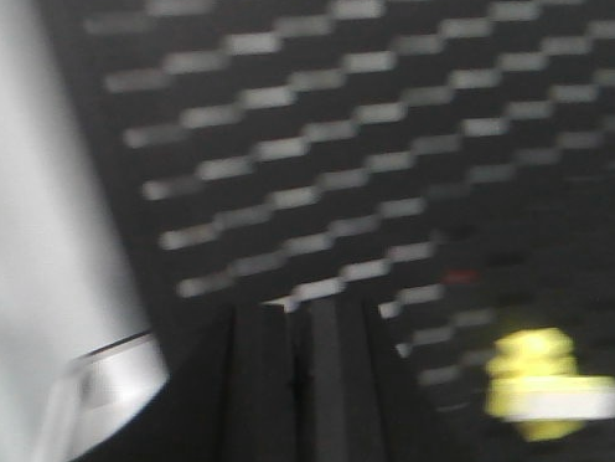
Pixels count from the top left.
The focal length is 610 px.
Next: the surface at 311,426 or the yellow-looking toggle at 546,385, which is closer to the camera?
The surface at 311,426
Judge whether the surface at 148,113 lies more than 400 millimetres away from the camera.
No
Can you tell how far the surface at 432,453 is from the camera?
7.4 centimetres
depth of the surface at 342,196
19.5 centimetres
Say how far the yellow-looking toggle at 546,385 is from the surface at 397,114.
10.4 centimetres
